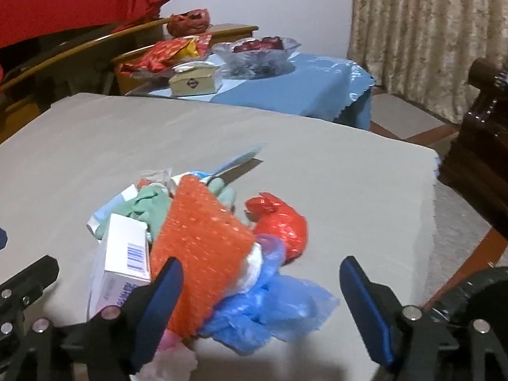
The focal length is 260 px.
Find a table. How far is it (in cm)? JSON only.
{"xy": [347, 180], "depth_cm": 33.8}
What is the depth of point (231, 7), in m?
1.497
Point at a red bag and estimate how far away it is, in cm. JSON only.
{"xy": [282, 227], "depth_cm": 23.9}
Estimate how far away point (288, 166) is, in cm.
36.6
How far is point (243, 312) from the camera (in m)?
0.172
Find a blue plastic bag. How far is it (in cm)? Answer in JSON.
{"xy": [274, 308], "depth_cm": 17.2}
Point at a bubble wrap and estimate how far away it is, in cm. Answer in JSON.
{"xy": [200, 253], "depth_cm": 14.0}
